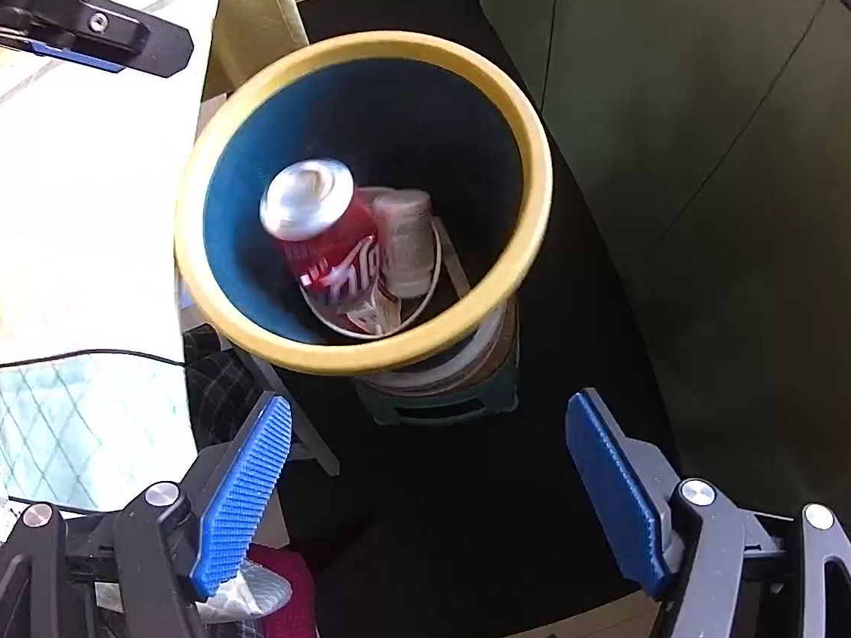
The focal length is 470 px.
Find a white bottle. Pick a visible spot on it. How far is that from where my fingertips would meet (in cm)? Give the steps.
Where the fingertips would meet: at (426, 412), depth ~ 12.9 cm
White bottle: at (407, 240), depth ~ 37.9 cm
Forward = object depth - fingertip depth = 37.9 - 12.9 = 25.0 cm
Right of the fingertips ~ -1.3 cm
Down from the fingertips ~ -7.2 cm
Straight-line distance = sqrt(forward**2 + right**2 + down**2) = sqrt(25.0**2 + (-1.3)**2 + (-7.2)**2) = 26.0 cm
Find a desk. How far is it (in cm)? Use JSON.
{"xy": [71, 255], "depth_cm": 21.8}
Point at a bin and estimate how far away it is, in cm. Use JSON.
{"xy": [494, 293], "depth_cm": 22.7}
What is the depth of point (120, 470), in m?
0.19
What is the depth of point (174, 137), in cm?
27.2
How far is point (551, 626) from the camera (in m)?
0.72
